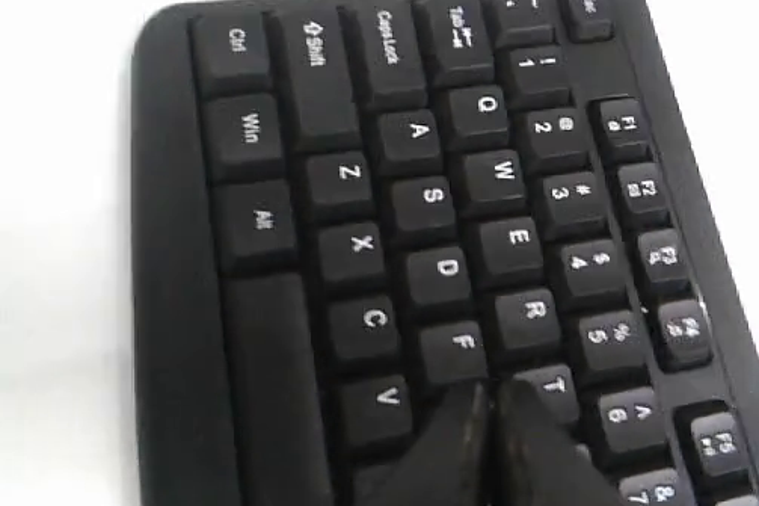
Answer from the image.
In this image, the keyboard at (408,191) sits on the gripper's left.
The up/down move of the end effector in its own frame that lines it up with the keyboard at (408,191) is 2.8 cm up.
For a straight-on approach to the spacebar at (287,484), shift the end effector 4.2 cm left and 2.4 cm down.
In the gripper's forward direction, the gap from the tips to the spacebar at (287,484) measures 3.0 cm.
